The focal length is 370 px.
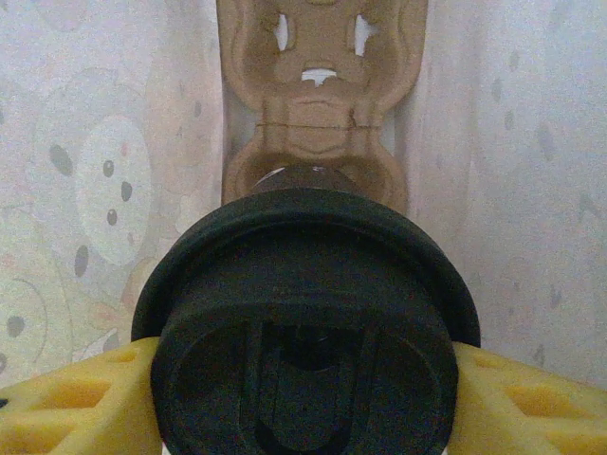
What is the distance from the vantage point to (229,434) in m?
0.08

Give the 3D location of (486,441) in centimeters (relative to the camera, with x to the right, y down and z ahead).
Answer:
(3.5, 4.1, 7.0)

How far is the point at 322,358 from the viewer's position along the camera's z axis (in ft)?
0.26

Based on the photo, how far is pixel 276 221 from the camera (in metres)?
0.08

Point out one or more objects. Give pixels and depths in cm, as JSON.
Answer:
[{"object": "takeout coffee", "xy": [303, 313], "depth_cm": 6.6}, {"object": "brown cardboard carrier", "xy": [320, 84], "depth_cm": 23.2}]

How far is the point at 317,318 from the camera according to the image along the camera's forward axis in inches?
2.63

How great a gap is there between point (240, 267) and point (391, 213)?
0.116ft

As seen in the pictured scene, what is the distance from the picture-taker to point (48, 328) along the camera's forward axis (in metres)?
0.10

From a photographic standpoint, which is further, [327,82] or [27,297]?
[327,82]

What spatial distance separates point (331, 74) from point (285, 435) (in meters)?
0.21

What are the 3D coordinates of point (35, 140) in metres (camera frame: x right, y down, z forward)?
(-0.065, -0.021, 0.091)

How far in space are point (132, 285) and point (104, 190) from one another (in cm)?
3.9

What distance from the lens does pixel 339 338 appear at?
3.01 inches

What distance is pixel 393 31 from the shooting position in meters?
0.23

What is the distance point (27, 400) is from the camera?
65mm

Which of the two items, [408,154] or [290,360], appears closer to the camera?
[290,360]

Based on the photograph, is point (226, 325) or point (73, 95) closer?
point (226, 325)

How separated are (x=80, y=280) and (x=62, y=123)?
45mm
